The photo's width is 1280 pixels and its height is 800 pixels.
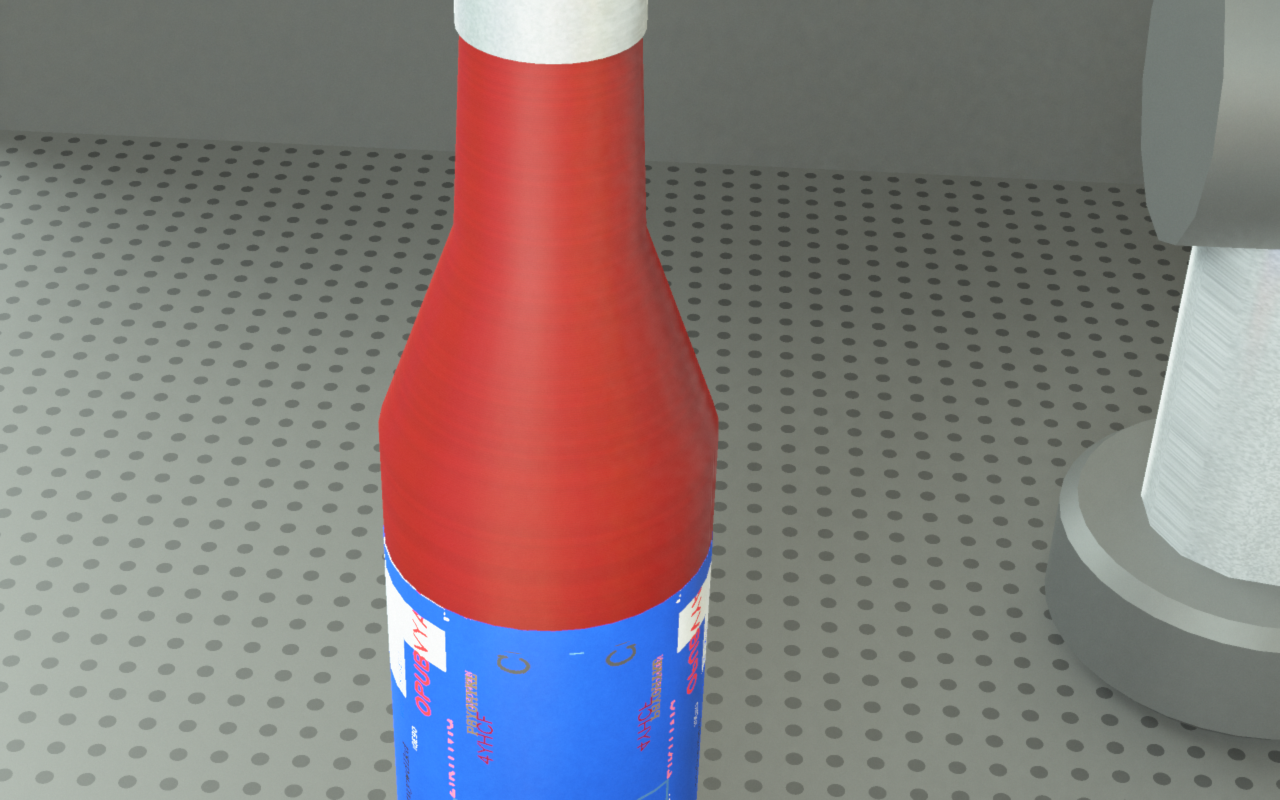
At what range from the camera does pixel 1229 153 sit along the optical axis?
0.425 meters

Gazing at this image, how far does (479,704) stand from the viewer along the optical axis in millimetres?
369

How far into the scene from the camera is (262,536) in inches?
22.01

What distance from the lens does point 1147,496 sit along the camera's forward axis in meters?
0.521

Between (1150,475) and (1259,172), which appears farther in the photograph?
(1150,475)

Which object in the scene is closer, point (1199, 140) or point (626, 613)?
point (626, 613)

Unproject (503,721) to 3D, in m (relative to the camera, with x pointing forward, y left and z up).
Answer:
(0.370, 0.024, -0.057)

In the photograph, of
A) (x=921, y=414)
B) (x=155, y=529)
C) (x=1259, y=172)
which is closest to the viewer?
(x=1259, y=172)

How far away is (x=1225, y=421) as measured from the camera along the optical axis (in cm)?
48.2

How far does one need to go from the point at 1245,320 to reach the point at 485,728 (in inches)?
8.01

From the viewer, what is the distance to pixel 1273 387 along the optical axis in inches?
18.50

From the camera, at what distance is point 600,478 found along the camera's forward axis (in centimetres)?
34.3

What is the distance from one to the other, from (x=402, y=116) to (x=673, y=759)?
39.2 cm

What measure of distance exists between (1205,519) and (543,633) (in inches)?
8.16

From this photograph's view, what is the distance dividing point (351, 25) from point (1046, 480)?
29.0cm

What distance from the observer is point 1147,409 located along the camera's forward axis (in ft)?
2.035

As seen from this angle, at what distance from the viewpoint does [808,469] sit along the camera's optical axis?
591 mm

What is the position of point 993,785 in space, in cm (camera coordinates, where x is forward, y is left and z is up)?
(49.0, -8.3, -9.1)

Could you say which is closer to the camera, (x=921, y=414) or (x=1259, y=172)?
(x=1259, y=172)

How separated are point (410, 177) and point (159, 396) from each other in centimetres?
14.9

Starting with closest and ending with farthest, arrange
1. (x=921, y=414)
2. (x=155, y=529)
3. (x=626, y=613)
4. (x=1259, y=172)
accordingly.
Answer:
(x=626, y=613) < (x=1259, y=172) < (x=155, y=529) < (x=921, y=414)

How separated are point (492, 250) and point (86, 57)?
43.9 cm

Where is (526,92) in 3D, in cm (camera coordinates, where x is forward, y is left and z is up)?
(31.6, 1.7, 4.7)
